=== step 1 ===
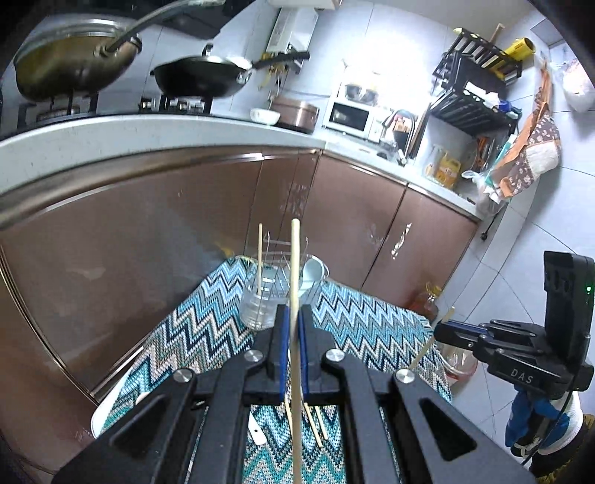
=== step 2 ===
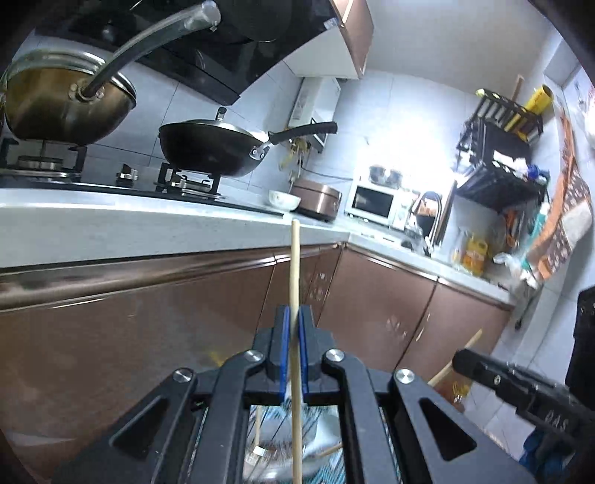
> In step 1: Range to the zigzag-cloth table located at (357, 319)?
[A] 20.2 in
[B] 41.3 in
[A]
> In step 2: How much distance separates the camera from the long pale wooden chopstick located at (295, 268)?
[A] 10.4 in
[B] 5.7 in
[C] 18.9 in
[B]
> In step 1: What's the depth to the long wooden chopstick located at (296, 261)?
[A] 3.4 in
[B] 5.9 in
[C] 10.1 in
[B]
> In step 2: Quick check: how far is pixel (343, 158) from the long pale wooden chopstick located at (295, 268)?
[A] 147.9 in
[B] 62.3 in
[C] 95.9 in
[B]
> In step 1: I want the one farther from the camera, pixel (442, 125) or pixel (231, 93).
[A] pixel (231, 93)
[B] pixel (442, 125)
[B]
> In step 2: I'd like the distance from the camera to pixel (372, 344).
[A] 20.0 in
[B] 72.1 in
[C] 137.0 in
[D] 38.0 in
[D]
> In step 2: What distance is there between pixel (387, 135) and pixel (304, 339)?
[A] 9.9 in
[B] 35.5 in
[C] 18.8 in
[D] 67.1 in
[D]
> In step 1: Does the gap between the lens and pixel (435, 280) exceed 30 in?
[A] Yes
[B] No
[A]
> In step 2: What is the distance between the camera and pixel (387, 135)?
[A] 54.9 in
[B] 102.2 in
[A]
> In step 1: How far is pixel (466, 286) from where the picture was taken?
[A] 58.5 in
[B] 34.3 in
[B]
